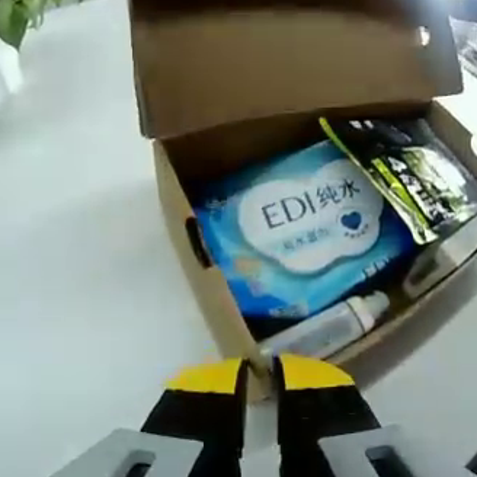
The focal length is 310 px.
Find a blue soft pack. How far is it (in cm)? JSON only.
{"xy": [300, 227], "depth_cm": 21.2}
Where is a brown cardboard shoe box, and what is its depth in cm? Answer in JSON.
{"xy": [277, 19], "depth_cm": 18.8}
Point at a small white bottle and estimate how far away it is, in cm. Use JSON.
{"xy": [332, 329], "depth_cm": 18.4}
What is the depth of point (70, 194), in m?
0.247
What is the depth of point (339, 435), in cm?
6.1
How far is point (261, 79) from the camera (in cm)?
19.4
